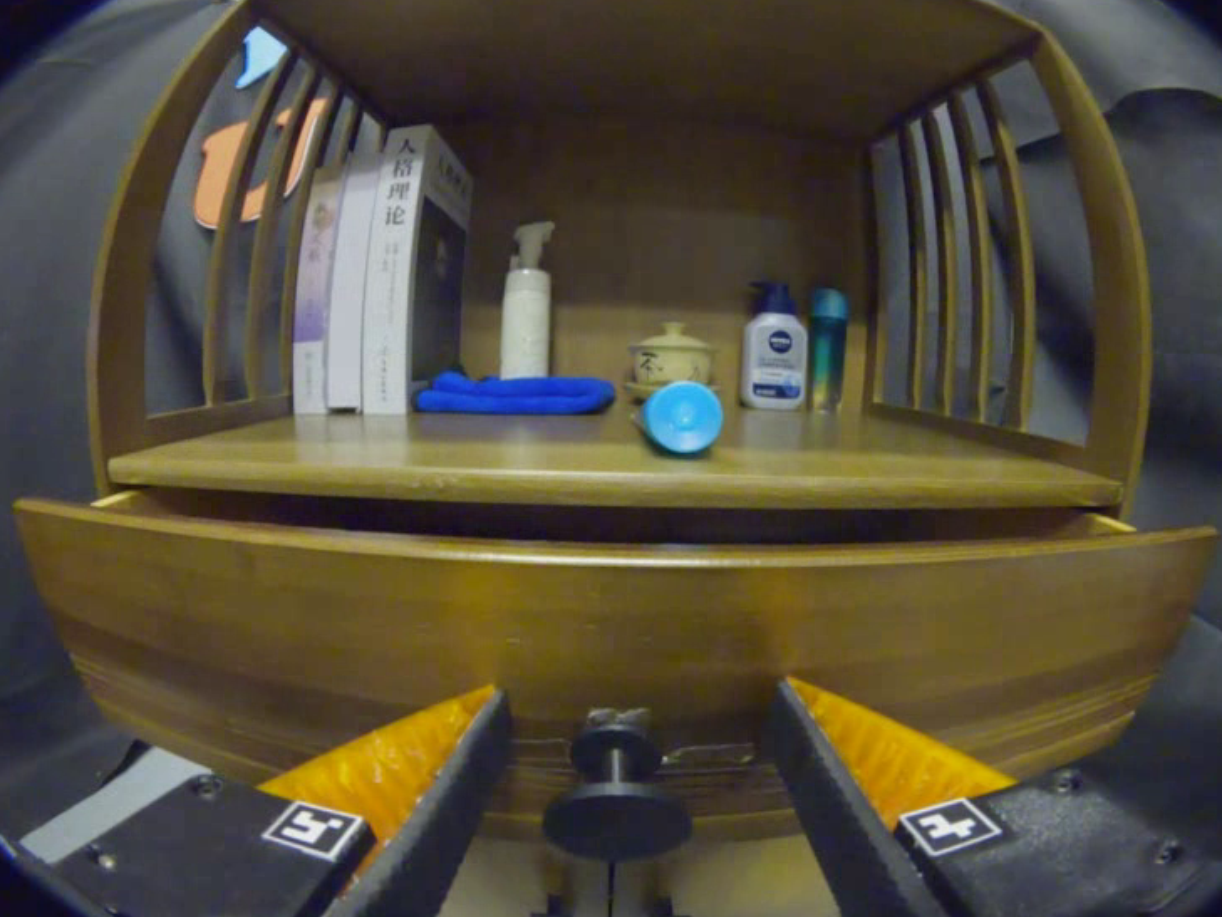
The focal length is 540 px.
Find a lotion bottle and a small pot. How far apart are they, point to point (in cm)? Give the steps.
Lotion bottle: at (527, 300), depth ≈ 45.6 cm
Small pot: at (667, 359), depth ≈ 44.8 cm
Gap across the image ≈ 14.3 cm
Depth gap = 45.6 - 44.8 = 0.8 cm
Distance = √(gap across the image² + depth gap²) = √(14.3² + 0.8²) = 14.3 cm
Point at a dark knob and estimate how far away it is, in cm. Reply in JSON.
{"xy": [616, 820], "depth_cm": 10.3}
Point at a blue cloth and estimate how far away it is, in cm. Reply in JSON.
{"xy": [503, 396], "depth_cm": 38.2}
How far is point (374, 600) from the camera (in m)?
0.13
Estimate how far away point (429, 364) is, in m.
0.42
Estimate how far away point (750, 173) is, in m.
0.48
